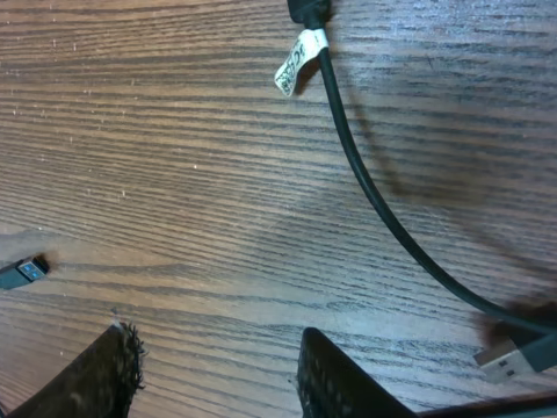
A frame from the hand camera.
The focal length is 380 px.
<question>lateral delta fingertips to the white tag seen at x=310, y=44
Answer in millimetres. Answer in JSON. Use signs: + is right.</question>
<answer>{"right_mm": 27}</answer>
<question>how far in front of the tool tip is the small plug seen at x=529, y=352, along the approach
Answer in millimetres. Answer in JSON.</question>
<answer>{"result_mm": 14}</answer>
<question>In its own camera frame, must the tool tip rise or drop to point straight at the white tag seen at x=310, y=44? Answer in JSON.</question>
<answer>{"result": "up"}</answer>
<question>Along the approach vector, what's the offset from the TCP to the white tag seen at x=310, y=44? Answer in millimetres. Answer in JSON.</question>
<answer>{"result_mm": 54}</answer>
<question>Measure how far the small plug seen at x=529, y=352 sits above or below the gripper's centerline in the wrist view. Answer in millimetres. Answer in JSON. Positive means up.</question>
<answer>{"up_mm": -17}</answer>
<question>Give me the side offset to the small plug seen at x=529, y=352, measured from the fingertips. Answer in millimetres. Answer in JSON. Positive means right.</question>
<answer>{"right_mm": 94}</answer>
